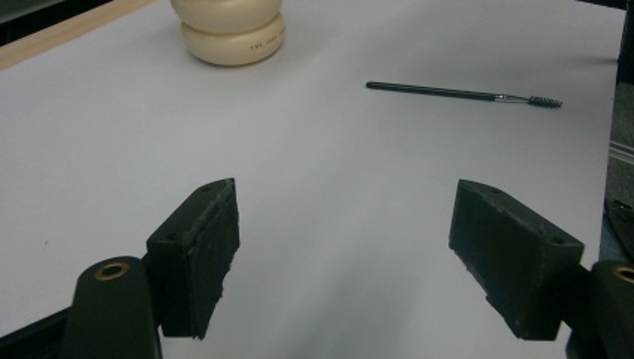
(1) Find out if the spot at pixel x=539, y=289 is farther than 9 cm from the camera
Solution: no
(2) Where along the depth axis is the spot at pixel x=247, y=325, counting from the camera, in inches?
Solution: The depth is 7 in.
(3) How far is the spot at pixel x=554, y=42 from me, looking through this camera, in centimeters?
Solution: The camera is 35 cm from the spot at pixel x=554, y=42.
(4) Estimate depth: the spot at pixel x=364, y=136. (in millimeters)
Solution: Estimated at 259 mm.
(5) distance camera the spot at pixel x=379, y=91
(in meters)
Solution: It's roughly 0.29 m from the lens.
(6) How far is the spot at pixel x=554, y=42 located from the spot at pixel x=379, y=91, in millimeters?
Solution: Straight line: 220 mm.
